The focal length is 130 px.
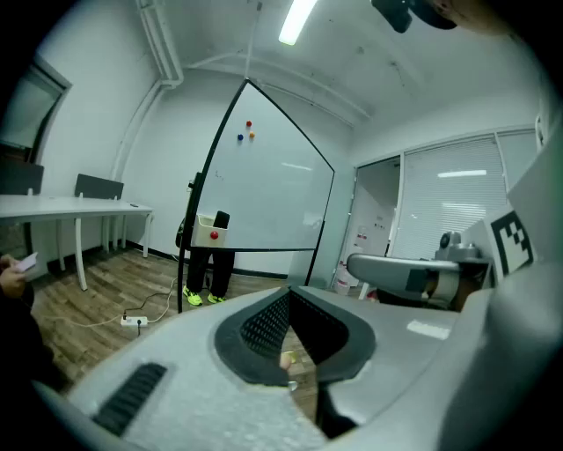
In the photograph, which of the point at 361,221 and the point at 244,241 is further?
the point at 361,221

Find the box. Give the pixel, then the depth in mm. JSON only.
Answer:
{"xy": [208, 232], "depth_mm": 460}

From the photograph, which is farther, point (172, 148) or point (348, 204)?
point (348, 204)

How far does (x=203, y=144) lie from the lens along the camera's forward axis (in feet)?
5.364

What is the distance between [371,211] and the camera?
243.9 cm

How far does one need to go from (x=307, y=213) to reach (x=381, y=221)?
93.09 inches

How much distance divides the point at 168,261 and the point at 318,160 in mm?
2487

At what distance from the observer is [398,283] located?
79 mm

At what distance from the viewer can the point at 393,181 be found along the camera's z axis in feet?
7.201

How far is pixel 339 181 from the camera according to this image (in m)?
2.172

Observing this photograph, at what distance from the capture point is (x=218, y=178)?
53.9 centimetres

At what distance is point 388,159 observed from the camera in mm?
1659

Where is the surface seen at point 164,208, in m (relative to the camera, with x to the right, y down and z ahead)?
(-1.778, -0.234, 1.578)

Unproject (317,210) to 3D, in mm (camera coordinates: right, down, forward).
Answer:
(311, -133, 1239)

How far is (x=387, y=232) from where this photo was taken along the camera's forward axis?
259.4 cm

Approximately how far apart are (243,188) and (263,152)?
23.3 centimetres

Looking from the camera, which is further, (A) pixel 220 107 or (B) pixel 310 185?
(A) pixel 220 107

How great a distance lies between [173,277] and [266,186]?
1725 mm
